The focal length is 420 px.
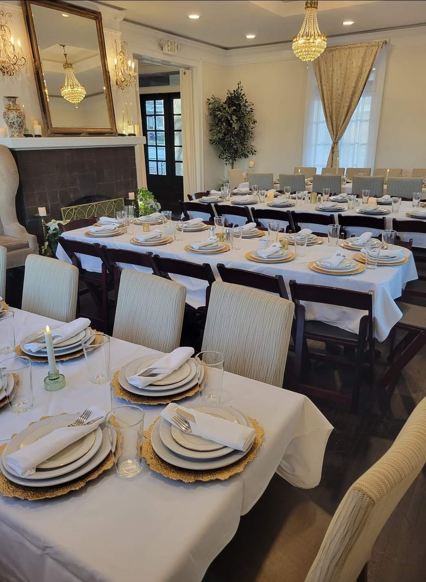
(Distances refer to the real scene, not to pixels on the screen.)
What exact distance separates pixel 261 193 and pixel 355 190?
1.31 m

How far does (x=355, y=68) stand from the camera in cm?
657

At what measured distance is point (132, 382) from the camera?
1251mm

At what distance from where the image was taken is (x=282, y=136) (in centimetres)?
765

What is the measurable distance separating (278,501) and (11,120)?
177 inches

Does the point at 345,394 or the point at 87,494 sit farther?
the point at 345,394

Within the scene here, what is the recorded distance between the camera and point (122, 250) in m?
2.63

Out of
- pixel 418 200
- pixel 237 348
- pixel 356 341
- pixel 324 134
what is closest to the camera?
pixel 237 348

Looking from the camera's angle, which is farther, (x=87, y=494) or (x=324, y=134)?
(x=324, y=134)

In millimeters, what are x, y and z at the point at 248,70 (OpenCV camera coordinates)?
(651, -4026, 7621)

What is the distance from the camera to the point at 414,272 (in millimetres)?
2623

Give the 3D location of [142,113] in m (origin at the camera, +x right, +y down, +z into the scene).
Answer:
(-1.42, -3.59, 8.48)

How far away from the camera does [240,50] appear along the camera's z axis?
295 inches

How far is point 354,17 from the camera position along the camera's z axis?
42.3 inches

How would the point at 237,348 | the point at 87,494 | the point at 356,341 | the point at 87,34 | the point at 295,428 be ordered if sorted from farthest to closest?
the point at 87,34 > the point at 356,341 > the point at 237,348 > the point at 295,428 > the point at 87,494

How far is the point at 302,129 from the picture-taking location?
7.45 meters

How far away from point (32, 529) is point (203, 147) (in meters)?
7.40

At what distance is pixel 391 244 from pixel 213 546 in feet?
7.52

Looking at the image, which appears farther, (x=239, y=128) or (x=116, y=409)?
(x=239, y=128)

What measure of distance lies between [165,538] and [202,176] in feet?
24.3

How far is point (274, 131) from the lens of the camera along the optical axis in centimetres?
772

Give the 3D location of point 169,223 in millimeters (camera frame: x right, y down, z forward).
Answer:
(-364, -558, 3479)

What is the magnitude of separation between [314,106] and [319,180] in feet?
9.13
